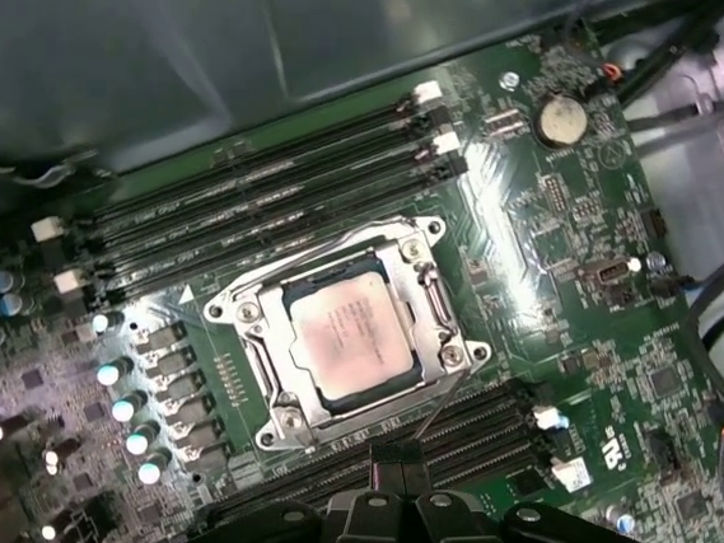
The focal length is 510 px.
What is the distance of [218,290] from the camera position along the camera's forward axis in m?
0.201

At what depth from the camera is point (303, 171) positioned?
0.200 m

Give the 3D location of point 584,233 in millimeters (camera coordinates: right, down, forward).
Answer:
(96, -16, 215)

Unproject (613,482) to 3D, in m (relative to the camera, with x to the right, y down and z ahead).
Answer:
(0.111, 0.093, 0.219)

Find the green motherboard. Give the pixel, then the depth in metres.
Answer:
[564, 209], 0.213 metres

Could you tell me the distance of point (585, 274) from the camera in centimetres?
21.3

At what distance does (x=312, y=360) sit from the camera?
0.198m

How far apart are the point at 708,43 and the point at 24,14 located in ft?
0.879

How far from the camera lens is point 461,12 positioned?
16.8 centimetres

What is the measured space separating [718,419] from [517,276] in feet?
0.367

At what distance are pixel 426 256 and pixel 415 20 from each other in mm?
86

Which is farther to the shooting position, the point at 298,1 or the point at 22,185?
the point at 22,185

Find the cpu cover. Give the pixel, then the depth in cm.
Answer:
(438, 324), 20.4 cm

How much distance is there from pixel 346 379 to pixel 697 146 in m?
0.196

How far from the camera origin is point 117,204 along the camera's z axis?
194 mm

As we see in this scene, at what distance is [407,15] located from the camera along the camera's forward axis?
0.507 ft

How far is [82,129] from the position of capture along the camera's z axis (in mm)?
154

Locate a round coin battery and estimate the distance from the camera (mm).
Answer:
(559, 117), 206 mm

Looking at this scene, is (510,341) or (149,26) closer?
(149,26)

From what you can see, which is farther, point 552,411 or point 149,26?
point 552,411
